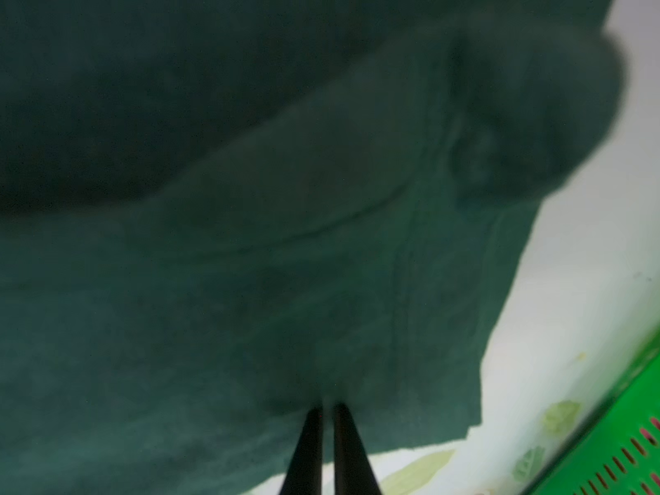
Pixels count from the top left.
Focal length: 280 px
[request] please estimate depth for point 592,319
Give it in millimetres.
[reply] 106
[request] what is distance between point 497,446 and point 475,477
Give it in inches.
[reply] 1.3
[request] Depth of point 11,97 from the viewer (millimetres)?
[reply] 40
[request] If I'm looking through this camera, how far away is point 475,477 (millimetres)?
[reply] 159
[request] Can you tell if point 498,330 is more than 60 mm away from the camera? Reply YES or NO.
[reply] YES
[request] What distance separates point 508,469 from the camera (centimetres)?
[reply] 16.5
